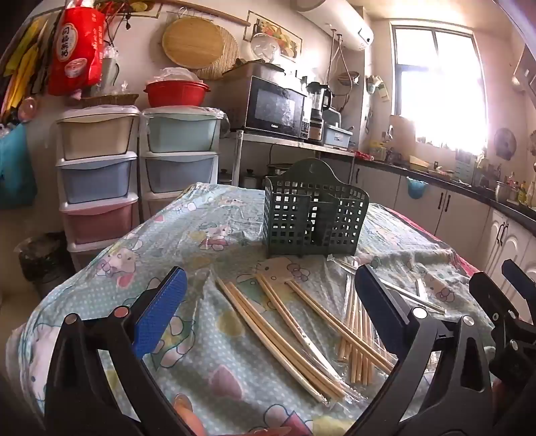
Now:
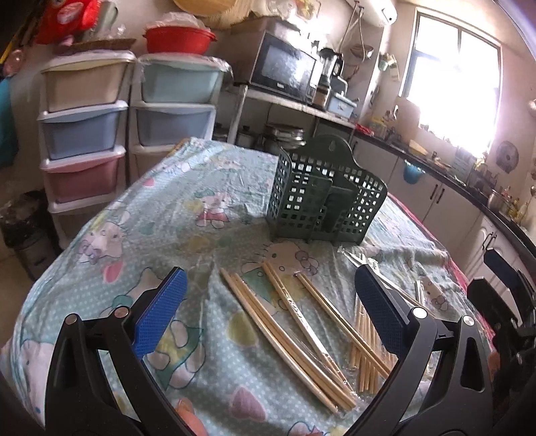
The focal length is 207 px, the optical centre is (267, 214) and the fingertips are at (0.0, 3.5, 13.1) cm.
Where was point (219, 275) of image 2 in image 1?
[215, 282]
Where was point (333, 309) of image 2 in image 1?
[322, 308]
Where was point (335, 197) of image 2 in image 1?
[322, 214]
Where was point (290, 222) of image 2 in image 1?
[280, 239]
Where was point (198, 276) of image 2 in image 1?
[196, 282]
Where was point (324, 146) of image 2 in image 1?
[305, 169]
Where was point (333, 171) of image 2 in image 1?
[317, 191]
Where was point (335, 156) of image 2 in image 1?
[317, 177]
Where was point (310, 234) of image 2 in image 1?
[302, 249]
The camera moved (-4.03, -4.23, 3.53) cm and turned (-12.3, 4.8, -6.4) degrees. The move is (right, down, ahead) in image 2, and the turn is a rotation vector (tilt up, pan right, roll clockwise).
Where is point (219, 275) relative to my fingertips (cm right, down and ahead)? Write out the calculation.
In image 1: (215, 282)
Lens distortion: small
Corrected for the turn = (215, 282) rotated by (12.3, -4.8, 6.4) degrees = (194, 230)
Shift in y = 230 - 275 = -45 px
Pixels from centre = 230 - 214 = 16 px
Depth = (focal length · move down - pixels from centre · move ahead) / shift = (207 · (-4.23) - 16 · 3.53) / (-45) = (-875.61 - 56.48) / (-45) = -932.09 / (-45) = 20.7 cm
Right of the camera ≈ -5.0 cm
Down from the camera ≈ 6.5 cm
Offset = (right, down, depth) - fingertips = (-5.0, 6.5, 20.7) - (0.0, 3.5, 13.1) = (-5.0, 3.0, 7.6) cm
If I closed now, would that point be between the fingertips? no
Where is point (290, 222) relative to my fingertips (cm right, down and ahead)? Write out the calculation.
In image 1: (280, 239)
Lens distortion: small
Corrected for the turn = (280, 239) rotated by (12.3, -4.8, 6.4) degrees = (262, 195)
Shift in x = 262 - 290 = -28 px
Pixels from centre = 262 - 267 = -5 px
Depth = (focal length · move right - pixels from centre · move ahead) / shift = (207 · (-4.03) - (-5) · 3.53) / (-28) = (-834.21 - (-17.65)) / (-28) = -816.56 / (-28) = 29.2 cm
Right of the camera = (x - centre x) · depth / focal length = (290 - 267) · 29.2 / 207 = 3.2 cm
Down from the camera = (y - centre y) · depth / focal length = (222 - 214) · 29.2 / 207 = 1.1 cm
Offset = (right, down, depth) - fingertips = (3.2, 1.1, 29.2) - (0.0, 3.5, 13.1) = (3.2, -2.4, 16.1) cm
If I closed now, would that point be between the fingertips? no
